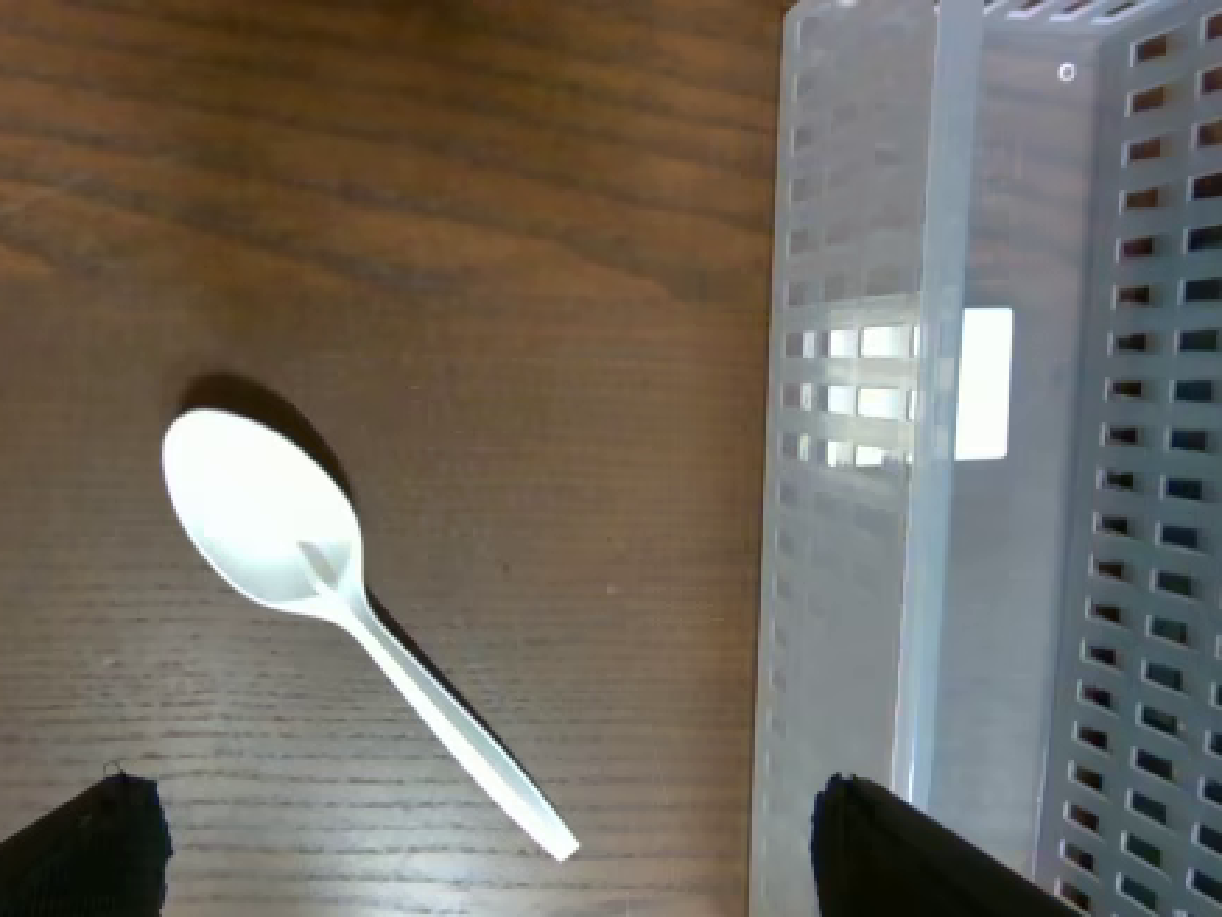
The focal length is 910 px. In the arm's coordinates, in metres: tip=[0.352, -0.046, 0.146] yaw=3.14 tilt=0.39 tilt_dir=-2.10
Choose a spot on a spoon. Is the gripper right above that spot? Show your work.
Spoon: pixel (264, 507)
Spot straight below the gripper: (361, 562)
Offset right in the image ≈ -0.025 m
Offset up in the image ≈ 0.015 m
Image right, in the arm's axes = (cos(yaw), sin(yaw)) = (cos(3.14), sin(3.14)) = (-1.000, 0.002)
Image up, in the arm's axes = (-sin(yaw), cos(yaw)) = (-0.002, -1.000)
Move = offset right · image right + offset up · image up = -0.025 · (-1.000, 0.002) + 0.015 · (-0.002, -1.000) = (0.025, -0.015) m
Goal = tip + move = (0.352, -0.046) + (0.025, -0.015) = (0.377, -0.061) m
Distance to move = √(0.025² + (-0.015)²) = 0.029 m
Lined up (within 0.02 m)? 0.029 ≥ 0.02, so no
